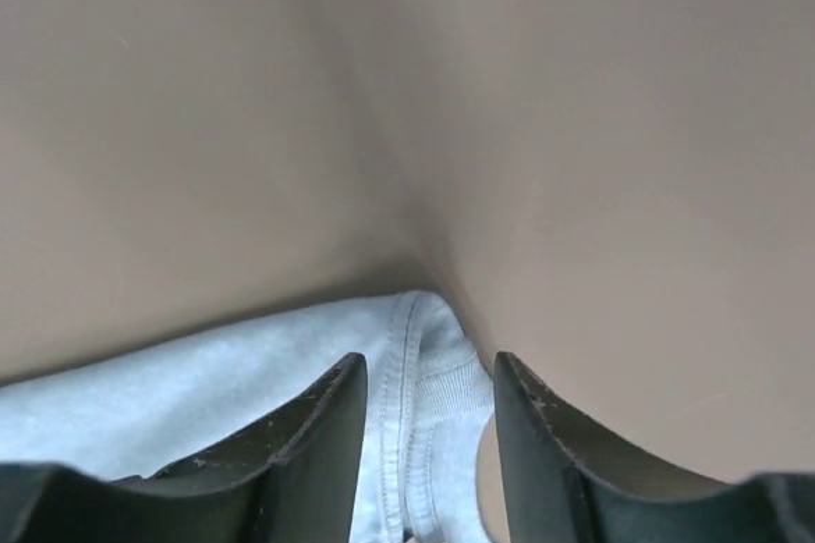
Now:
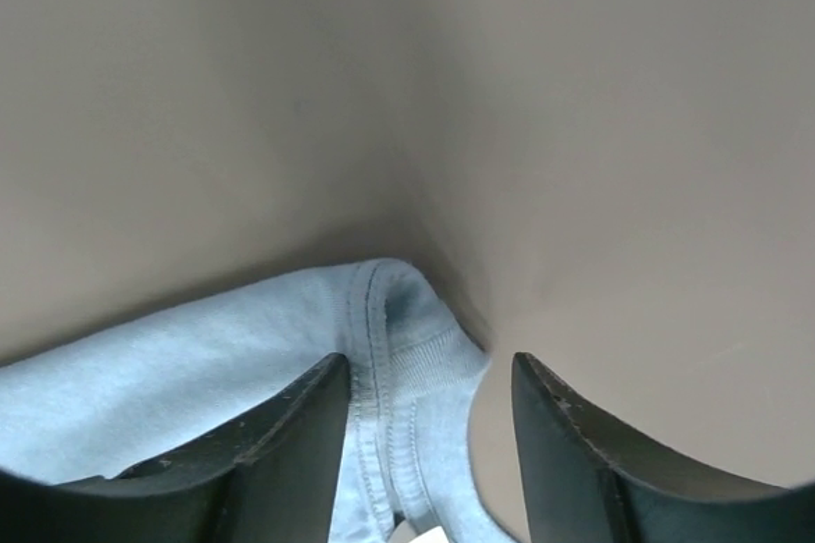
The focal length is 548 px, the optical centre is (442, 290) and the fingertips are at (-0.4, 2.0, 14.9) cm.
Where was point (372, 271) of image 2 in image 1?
[413, 302]
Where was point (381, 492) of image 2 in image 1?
[395, 507]
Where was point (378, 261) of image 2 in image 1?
[417, 293]
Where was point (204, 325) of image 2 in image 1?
[260, 338]
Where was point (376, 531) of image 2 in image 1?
out of view
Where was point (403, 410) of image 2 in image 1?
[423, 432]
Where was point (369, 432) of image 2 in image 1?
[393, 451]
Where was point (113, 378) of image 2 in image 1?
[173, 383]
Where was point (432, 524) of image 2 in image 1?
[437, 542]
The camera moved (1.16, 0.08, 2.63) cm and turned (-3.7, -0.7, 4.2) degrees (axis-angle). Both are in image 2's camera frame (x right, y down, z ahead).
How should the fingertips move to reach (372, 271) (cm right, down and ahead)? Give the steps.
Match in image 1: (413, 302)
Lens distortion: small
With the camera's turn undone = (413, 302) rotated by (3.7, 0.7, -4.2) degrees = (419, 268)
Parallax in x = 419 - 372 = 47 px
Pixels from centre = 419 - 442 = -23 px
Depth = (focal length × move right - pixels from centre × move ahead) / parallax = (548 × 1.16 - (-23) × 2.63) / 47 = (635.68 - (-60.49)) / 47 = 696.17 / 47 = 14.8 cm
Right of the camera = (x - centre x) × depth / focal length = (372 - 442) × 14.8 / 548 = -1.9 cm
Down from the camera = (y - centre y) × depth / focal length = (271 - 290) × 14.8 / 548 = -0.5 cm
Offset = (right, down, depth) - fingertips = (-1.9, -0.5, 14.8) - (-0.4, 2.0, 14.9) = (-1.5, -2.5, -0.1) cm
Is that point where the fingertips would close? no
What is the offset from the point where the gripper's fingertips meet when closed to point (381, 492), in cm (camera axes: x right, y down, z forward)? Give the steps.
Match in image 1: (395, 507)
Lens distortion: small
With the camera's turn undone = (395, 507) rotated by (3.7, 0.7, -4.2) degrees = (417, 469)
Parallax in x = 417 - 381 = 36 px
Pixels from centre = 417 - 442 = -25 px
Depth = (focal length × move right - pixels from centre × move ahead) / parallax = (548 × 1.16 - (-25) × 2.63) / 36 = (635.68 - (-65.75)) / 36 = 701.43 / 36 = 19.5 cm
Right of the camera = (x - centre x) × depth / focal length = (381 - 442) × 19.5 / 548 = -2.2 cm
Down from the camera = (y - centre y) × depth / focal length = (492 - 290) × 19.5 / 548 = 7.2 cm
Offset = (right, down, depth) - fingertips = (-2.2, 7.2, 19.5) - (-0.4, 2.0, 14.9) = (-1.8, 5.2, 4.6) cm
Is that point where the fingertips would close? no
